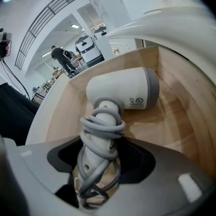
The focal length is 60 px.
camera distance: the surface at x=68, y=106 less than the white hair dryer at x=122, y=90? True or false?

False.

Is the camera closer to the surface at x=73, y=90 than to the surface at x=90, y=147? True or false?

False.

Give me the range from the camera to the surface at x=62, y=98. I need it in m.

0.136 m.

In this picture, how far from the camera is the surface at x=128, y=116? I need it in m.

0.138 m.

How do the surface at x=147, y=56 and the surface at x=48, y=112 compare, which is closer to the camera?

The surface at x=48, y=112.

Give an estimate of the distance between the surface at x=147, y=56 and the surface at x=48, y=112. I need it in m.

0.265 m.

